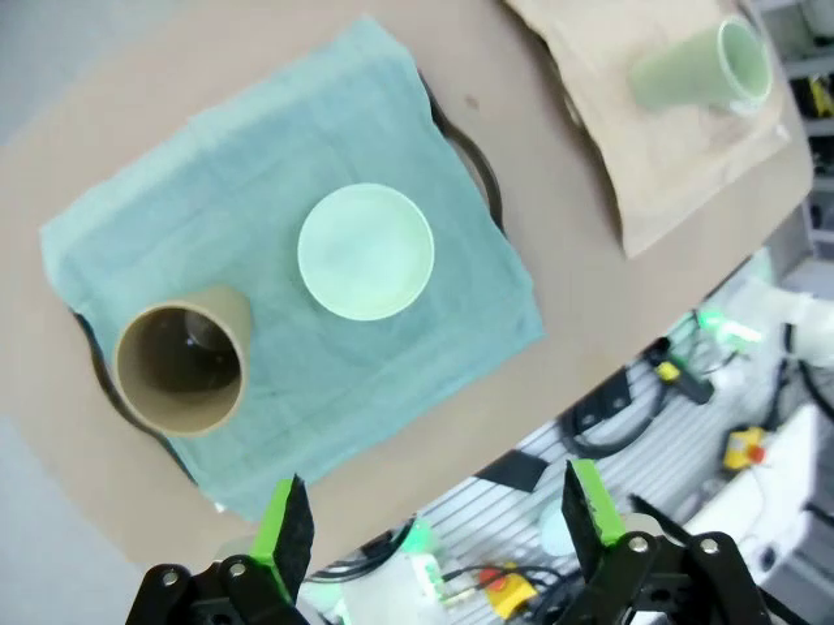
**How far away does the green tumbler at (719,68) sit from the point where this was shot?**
About 31.7 cm.

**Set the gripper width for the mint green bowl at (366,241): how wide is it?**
About 11.3 cm.

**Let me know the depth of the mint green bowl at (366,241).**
About 39.3 cm.

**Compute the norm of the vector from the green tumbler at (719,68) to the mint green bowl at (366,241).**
About 35.9 cm.

